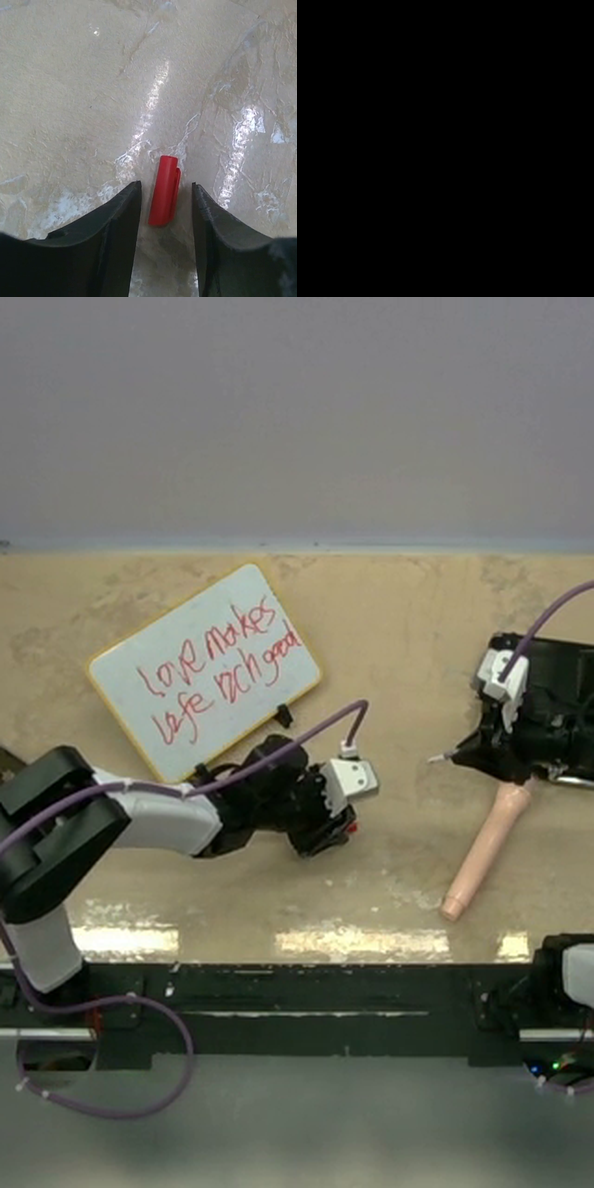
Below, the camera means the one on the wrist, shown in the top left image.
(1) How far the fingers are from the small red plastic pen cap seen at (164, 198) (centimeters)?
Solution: I'd put it at 0.6 cm.
